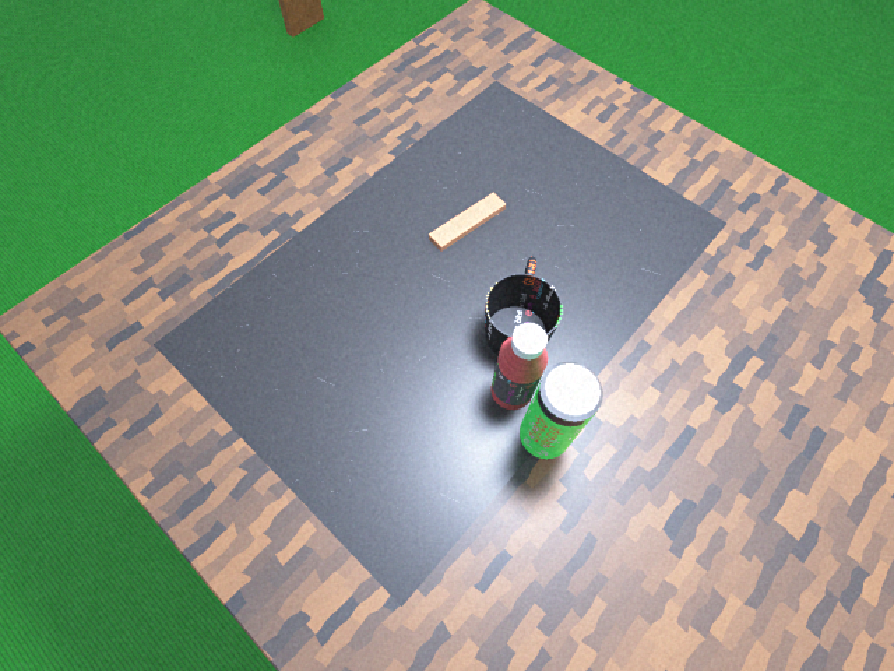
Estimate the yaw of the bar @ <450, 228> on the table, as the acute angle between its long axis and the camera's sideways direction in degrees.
approximately 39°
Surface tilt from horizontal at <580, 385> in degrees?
approximately 0°
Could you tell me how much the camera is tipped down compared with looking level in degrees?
approximately 63°
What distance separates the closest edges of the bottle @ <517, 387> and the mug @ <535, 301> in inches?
approximately 0.2 in
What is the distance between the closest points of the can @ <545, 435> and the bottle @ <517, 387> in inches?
approximately 0.4 in
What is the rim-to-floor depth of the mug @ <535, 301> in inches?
approximately 2.5 in
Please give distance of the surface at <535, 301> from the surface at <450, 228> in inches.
approximately 5.8 in
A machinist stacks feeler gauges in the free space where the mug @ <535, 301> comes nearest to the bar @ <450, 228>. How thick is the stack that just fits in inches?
approximately 3.8 in
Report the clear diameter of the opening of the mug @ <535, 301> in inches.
approximately 3.0 in
